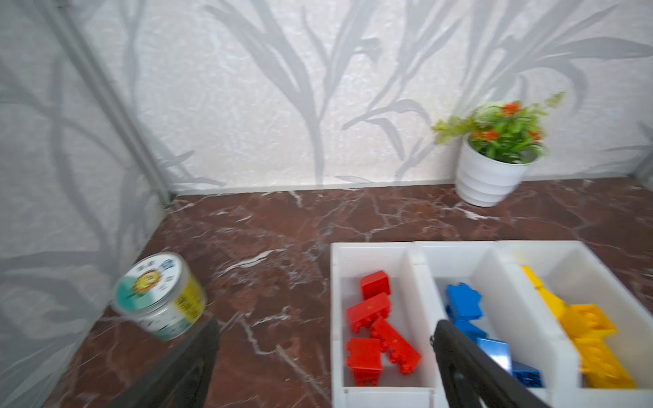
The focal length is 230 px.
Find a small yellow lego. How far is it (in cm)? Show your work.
Pixel: (583, 320)
Opposite edges: (588, 304), (588, 337)
Apparent span = 337 - 304 = 33 px
Real span ~ 4.1 cm
Distance = focal length * real span / apparent span = 230 * 4.1 / 33 = 28.6 cm
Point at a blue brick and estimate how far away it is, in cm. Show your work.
Pixel: (463, 308)
Opposite edges: (464, 283), (465, 319)
Apparent span = sqrt((465 - 464)**2 + (319 - 283)**2) = 36 px
Real span ~ 4.6 cm
Distance = focal length * real span / apparent span = 230 * 4.6 / 36 = 29.4 cm
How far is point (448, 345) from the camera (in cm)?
8.3
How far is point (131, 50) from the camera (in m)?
0.409
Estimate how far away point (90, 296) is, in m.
0.411
